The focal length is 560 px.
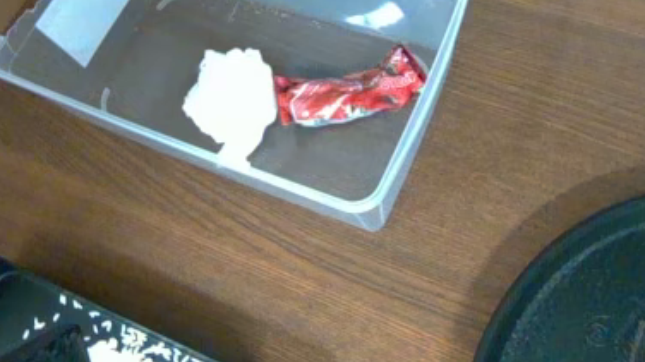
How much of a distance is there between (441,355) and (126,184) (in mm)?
285

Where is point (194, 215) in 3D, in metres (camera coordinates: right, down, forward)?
(-0.100, 0.027, 0.451)

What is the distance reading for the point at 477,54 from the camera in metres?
0.45

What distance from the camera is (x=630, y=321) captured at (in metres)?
0.36

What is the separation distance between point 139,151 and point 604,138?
376 mm

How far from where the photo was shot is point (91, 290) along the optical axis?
447 mm

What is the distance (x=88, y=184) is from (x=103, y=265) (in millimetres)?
73

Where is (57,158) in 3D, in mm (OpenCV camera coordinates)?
(-227, -20, 497)

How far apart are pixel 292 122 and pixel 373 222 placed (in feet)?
0.36

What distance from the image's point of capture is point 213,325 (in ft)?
1.37

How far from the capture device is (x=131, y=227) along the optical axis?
1.506 feet

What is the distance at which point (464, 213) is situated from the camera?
1.340ft

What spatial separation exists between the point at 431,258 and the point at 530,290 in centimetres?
7.2

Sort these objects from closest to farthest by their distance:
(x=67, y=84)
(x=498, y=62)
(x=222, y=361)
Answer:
(x=222, y=361) → (x=498, y=62) → (x=67, y=84)

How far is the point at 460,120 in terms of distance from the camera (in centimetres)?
43.4

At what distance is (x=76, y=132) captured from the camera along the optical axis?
50.2cm

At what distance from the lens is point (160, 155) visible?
477 mm

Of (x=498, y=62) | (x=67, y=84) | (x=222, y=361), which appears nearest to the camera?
(x=222, y=361)

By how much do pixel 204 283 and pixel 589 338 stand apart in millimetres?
274

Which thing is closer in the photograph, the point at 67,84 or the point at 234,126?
the point at 234,126

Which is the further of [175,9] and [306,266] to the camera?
[175,9]

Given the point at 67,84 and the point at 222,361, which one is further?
the point at 67,84

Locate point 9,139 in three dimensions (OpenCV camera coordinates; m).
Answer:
(-0.277, -0.037, 0.514)
